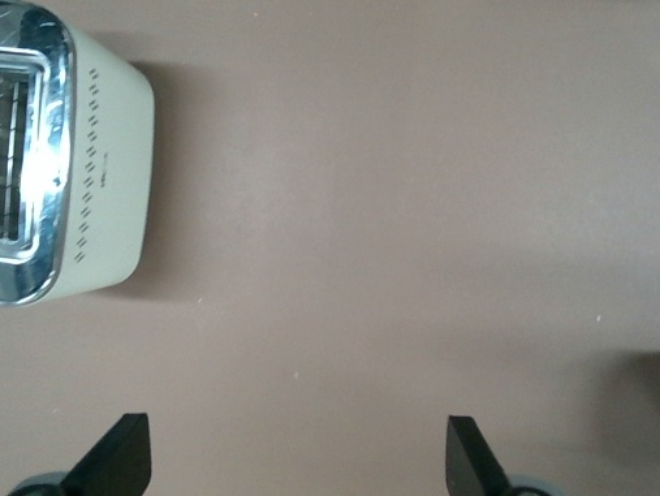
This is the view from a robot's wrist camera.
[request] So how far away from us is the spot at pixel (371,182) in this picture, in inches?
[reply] Around 22.2 in
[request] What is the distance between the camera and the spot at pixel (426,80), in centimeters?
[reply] Around 55.6 cm
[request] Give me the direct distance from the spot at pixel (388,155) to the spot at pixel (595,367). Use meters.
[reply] Around 0.329 m
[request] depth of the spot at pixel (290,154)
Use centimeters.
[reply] Around 57.0 cm
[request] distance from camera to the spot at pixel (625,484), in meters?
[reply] Around 0.559 m
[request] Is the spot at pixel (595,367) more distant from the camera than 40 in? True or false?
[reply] False
